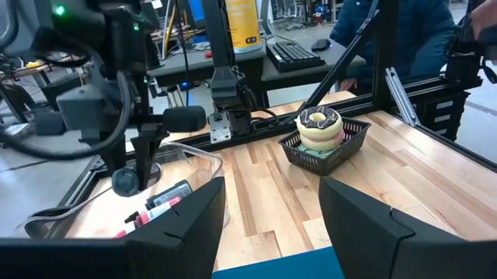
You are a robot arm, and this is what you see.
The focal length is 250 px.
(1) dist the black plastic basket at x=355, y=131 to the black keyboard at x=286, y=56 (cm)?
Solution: They're about 49.8cm apart.
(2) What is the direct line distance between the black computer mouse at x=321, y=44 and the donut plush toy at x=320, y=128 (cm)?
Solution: That's roughly 73.0cm.
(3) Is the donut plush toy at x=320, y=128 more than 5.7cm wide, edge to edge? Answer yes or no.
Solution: Yes
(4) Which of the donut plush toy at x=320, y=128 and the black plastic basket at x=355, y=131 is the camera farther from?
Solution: Looks like the black plastic basket.
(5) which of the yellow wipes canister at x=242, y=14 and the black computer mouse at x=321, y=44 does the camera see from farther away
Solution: I'd go with the black computer mouse.
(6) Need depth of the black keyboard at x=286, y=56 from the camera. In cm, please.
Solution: That's 91.0cm.
